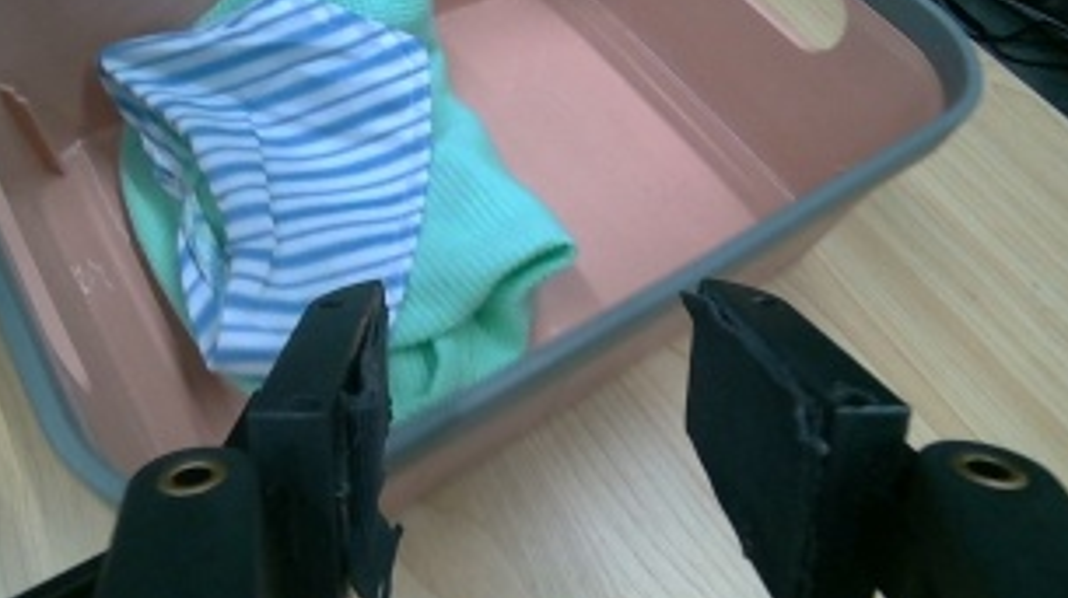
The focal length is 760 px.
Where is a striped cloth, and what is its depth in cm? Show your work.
Location: (271, 103)
Edge pixels: (183, 214), (427, 128)
Size in the image = √((427 - 183)² + (214 - 128)²) = 259 px
Actual size ≈ 8.4 cm
Distance from the camera = focal length × actual size / size in the image = 760 × 8.4 / 259 = 24.6 cm
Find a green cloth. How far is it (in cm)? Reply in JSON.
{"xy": [495, 239], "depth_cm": 23.8}
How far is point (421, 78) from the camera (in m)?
0.257
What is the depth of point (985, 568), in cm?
5.6
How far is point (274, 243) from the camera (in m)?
0.229
